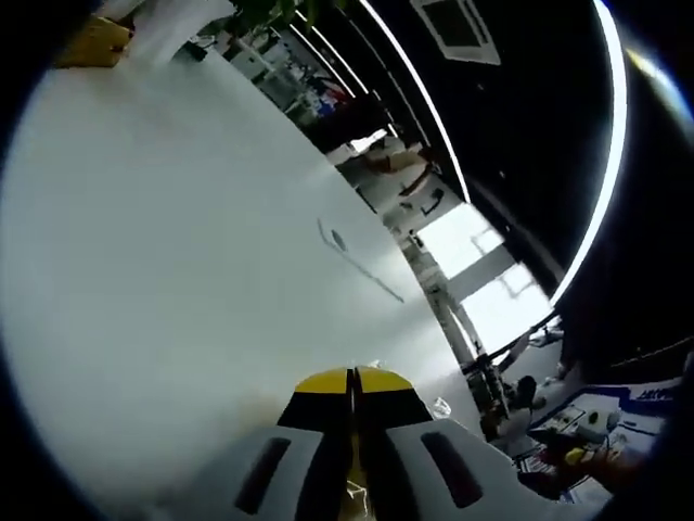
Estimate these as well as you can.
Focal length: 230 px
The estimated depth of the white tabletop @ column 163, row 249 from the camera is 10.0cm.
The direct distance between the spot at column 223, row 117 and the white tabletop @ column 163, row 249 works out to 26.8cm.
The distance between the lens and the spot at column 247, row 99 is 40.9cm.
